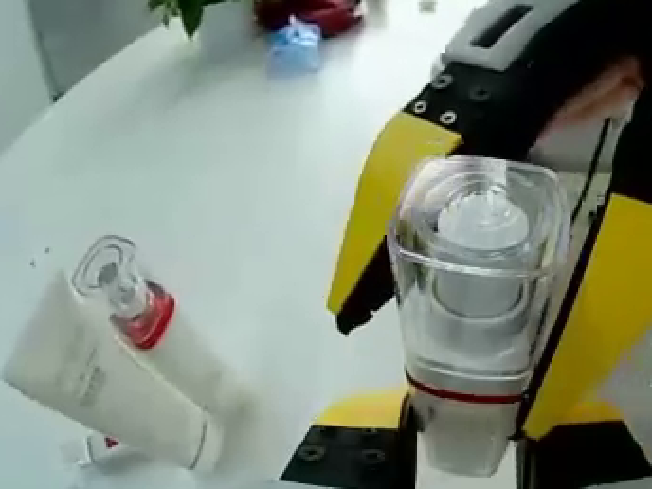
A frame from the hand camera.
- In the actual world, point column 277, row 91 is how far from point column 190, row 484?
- 58.1 centimeters.
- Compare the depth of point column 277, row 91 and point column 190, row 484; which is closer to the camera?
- Point column 190, row 484.
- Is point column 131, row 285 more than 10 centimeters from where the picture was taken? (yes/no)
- Yes.
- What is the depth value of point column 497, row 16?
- 9.5 centimeters.
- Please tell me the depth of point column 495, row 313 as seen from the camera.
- 5.7 centimeters.
